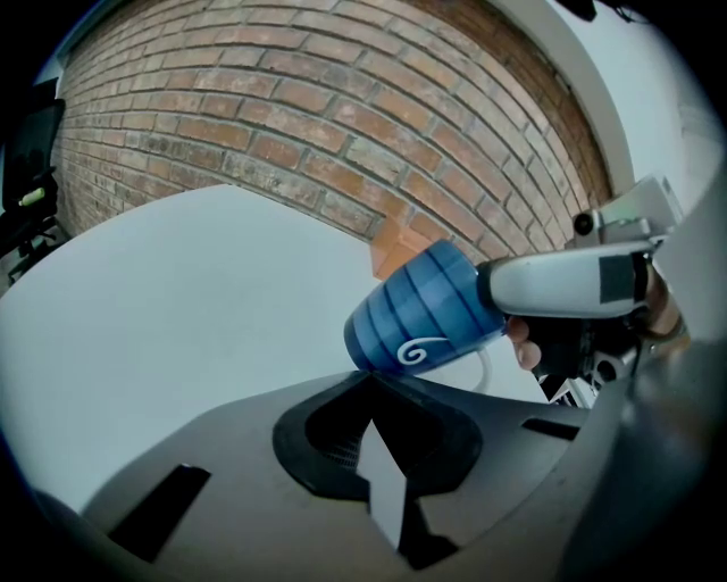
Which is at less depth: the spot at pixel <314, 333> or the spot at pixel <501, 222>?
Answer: spot at pixel <314, 333>
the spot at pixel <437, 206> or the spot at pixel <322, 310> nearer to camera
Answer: spot at pixel <322, 310>
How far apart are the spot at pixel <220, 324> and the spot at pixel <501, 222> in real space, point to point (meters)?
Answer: 0.533
